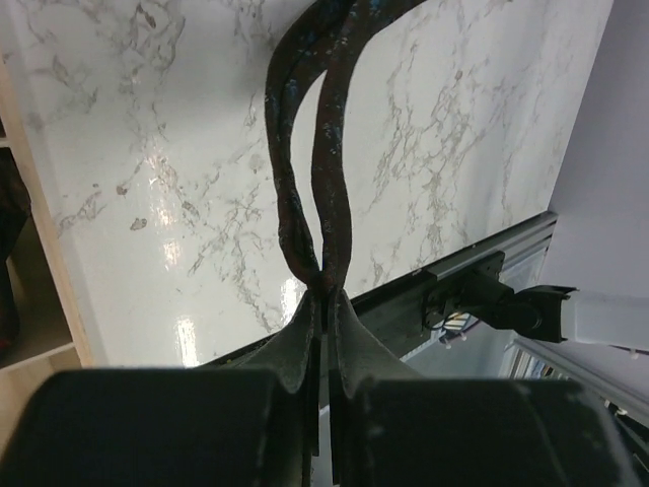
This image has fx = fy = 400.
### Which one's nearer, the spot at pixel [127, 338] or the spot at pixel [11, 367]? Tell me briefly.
The spot at pixel [11, 367], it seems.

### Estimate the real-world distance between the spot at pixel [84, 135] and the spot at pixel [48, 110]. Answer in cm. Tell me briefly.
Roughly 2.0 cm.

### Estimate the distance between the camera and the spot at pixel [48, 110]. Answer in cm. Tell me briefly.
20.5 cm or so.

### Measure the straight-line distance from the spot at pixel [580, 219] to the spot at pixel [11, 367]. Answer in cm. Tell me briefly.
roughly 83.3 cm

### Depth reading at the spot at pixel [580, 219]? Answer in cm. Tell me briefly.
Close to 73.6 cm.

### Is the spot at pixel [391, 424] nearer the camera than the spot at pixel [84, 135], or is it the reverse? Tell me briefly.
the spot at pixel [391, 424]

